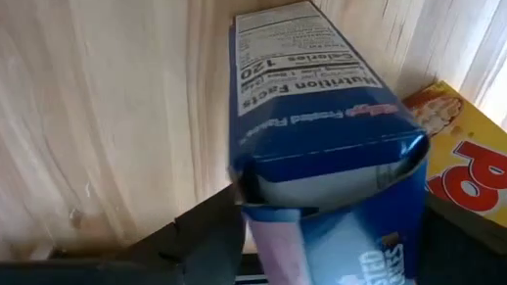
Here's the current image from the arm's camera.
Could you estimate how far the yellow box at (x=492, y=187) is from the fingertips of the gripper? 80 millimetres
